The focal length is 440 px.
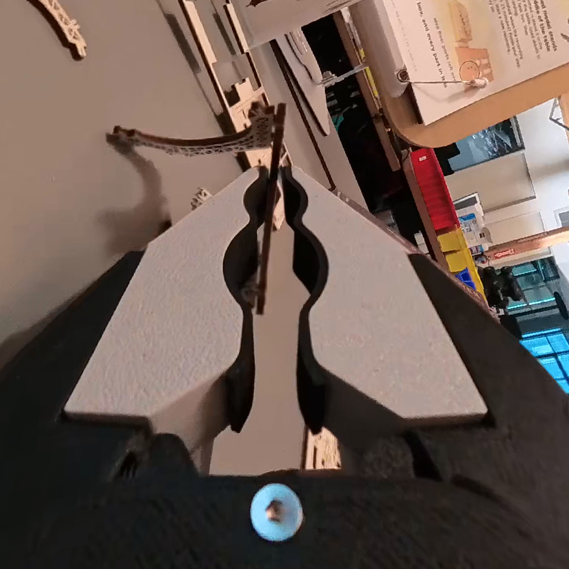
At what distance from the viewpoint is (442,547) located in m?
0.053

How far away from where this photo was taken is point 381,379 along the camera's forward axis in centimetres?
7.3

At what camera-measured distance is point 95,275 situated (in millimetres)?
128

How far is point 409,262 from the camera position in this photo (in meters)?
0.093

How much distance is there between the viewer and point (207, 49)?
0.721ft

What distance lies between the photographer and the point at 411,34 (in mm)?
356

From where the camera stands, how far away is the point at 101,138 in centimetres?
14.2

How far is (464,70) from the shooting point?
0.381 meters

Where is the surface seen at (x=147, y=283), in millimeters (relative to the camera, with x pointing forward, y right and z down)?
(87, -27, -1)

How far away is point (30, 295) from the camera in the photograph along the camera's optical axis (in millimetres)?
108

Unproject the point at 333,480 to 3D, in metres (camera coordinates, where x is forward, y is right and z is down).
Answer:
(0.058, 0.006, 0.023)
